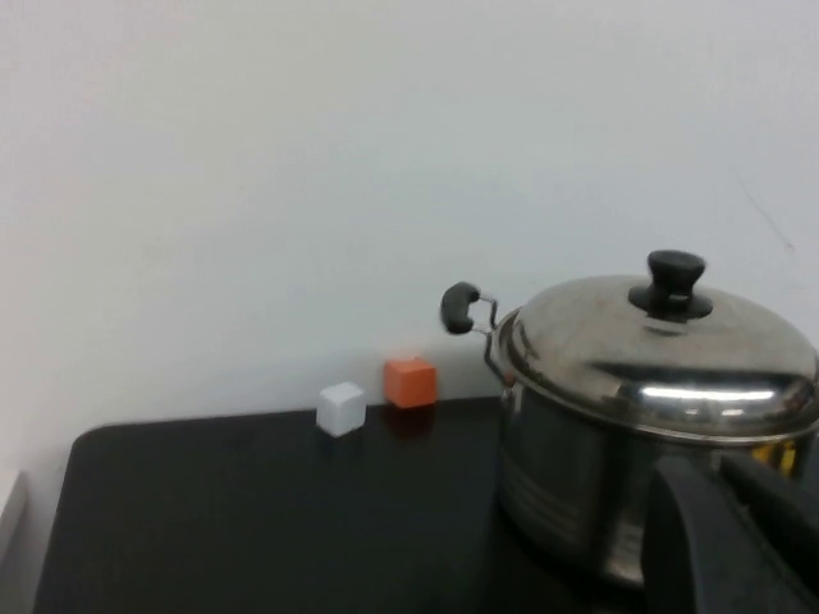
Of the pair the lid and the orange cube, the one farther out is the orange cube.
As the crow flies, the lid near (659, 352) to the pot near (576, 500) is 10.6 centimeters.
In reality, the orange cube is 4.9 centimeters wide.
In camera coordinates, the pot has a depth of 48.4 centimeters.
